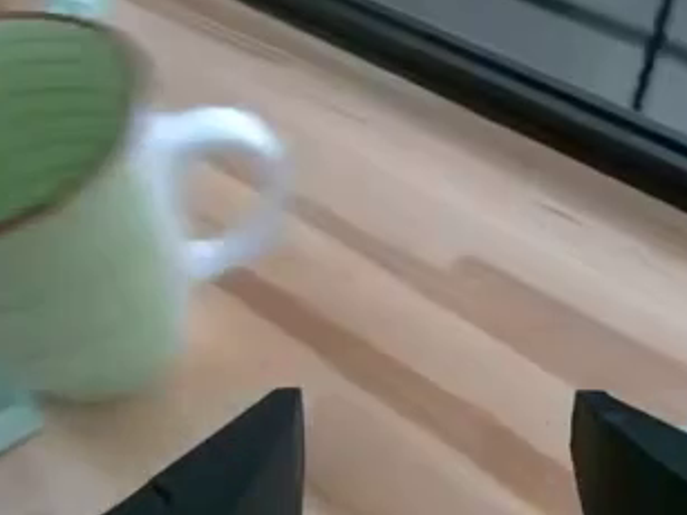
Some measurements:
Tell me how far into the scene pixel [386, 137] sits, measured from the camera.
Maybe 12.9 inches.
What's the z-distance of pixel [34, 249] from the camera?
Somewhere near 6.8 inches.
Estimate the real-world distance between pixel [386, 137] and pixel [683, 274].
Roughly 5.4 inches.
What distance separates pixel [171, 238] from the camera?
It's roughly 8.6 inches from the lens.
Is pixel [683, 274] in excess of 20 inches from the lens? Answer yes or no.
no
Distance from pixel [256, 101] to pixel [171, 238]?
Approximately 5.8 inches.
Camera distance of pixel [547, 354]?
Around 9.8 inches.
